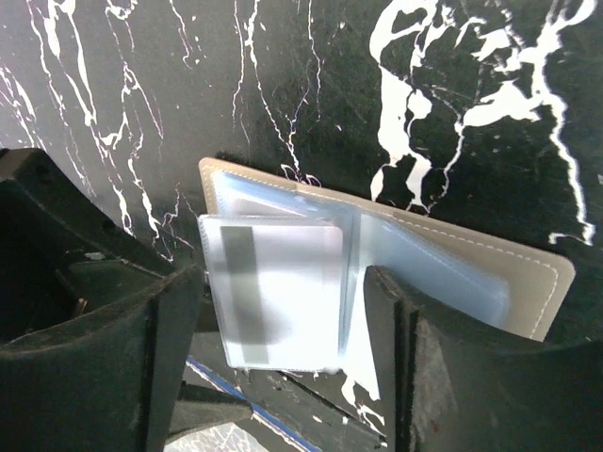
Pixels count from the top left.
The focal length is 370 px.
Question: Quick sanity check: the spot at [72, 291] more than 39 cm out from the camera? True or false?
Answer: False

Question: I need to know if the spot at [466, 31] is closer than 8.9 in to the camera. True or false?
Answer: True

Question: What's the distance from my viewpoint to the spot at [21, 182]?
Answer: Approximately 12.7 cm

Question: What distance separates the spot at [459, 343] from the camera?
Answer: Approximately 7.0 cm

